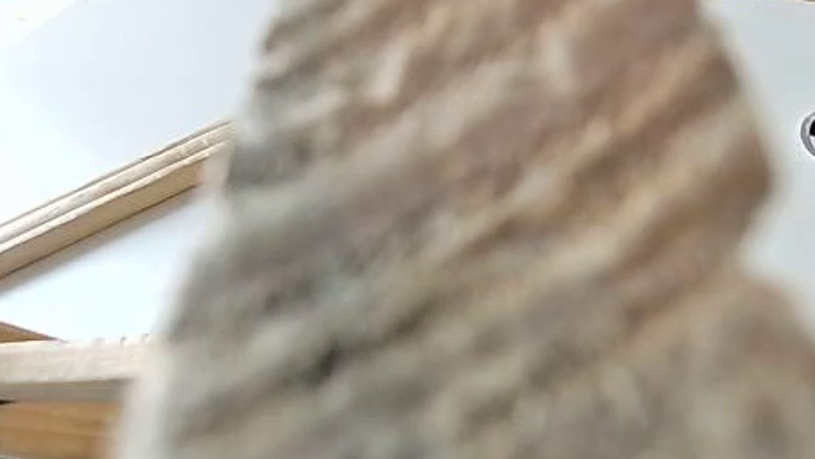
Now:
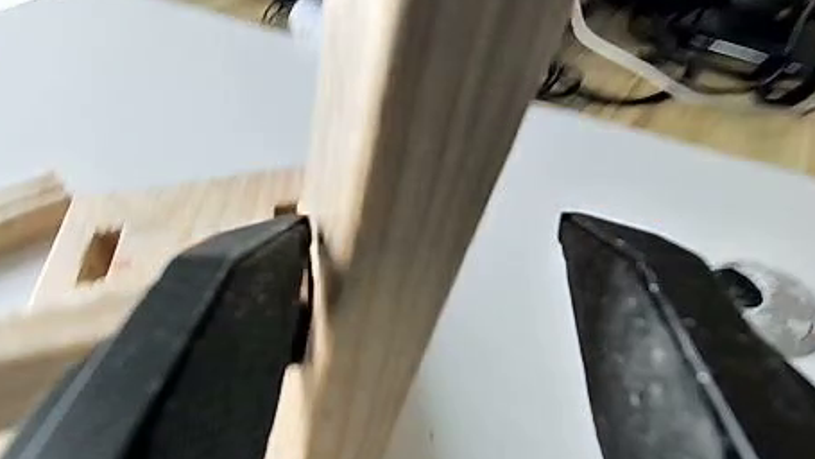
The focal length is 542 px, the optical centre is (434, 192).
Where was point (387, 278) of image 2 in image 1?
moved
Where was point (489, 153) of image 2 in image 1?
moved
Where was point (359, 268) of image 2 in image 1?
moved
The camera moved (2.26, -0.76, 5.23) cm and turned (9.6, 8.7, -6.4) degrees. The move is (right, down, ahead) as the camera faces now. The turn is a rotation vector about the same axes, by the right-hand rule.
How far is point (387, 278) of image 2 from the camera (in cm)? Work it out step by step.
In image 1: it moved, so can't triangulate
Estimated depth ≈ 8.8 cm
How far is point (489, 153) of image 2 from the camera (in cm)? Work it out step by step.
In image 1: it moved, so can't triangulate
Estimated depth ≈ 7.6 cm
